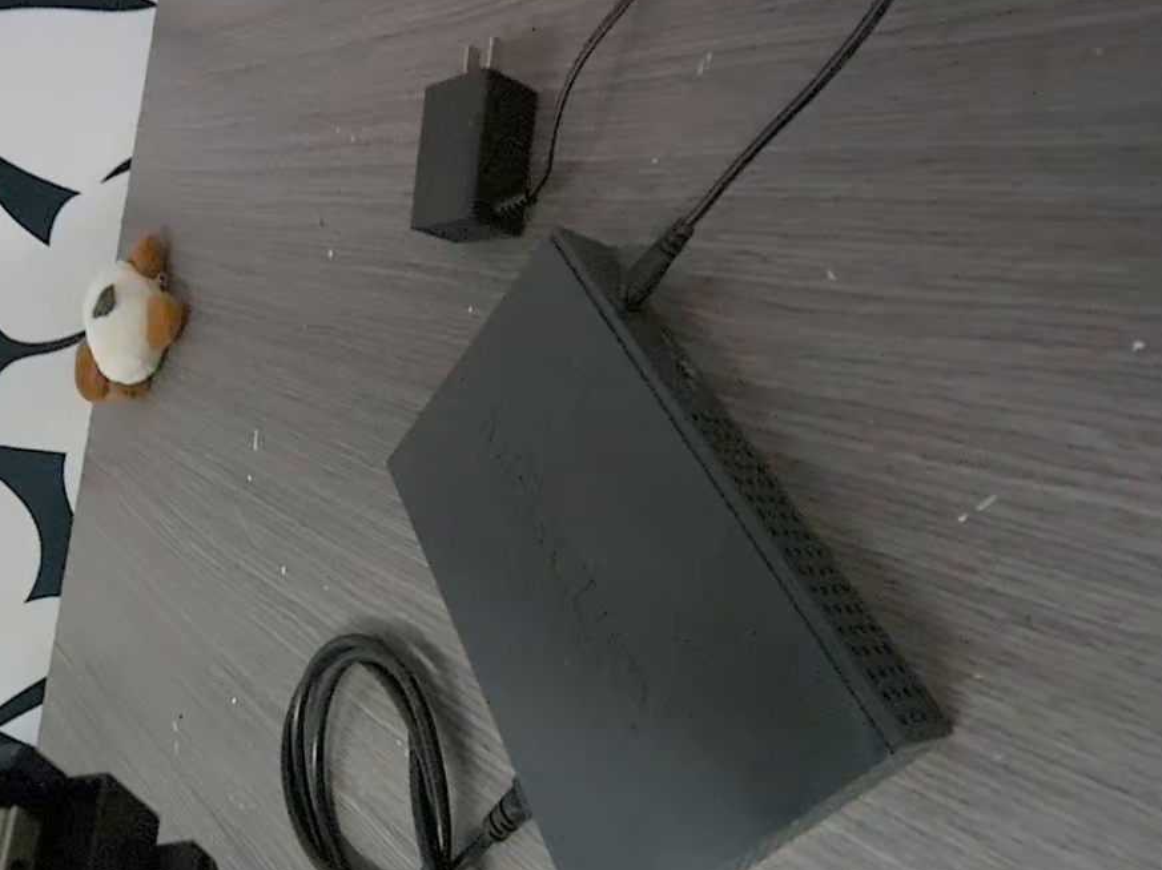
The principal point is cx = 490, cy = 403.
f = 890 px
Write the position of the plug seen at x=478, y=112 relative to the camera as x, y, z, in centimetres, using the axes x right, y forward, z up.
(1.0, 30.1, 10.0)
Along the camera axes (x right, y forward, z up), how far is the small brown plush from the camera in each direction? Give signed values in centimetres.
(-18.7, 52.7, 6.4)
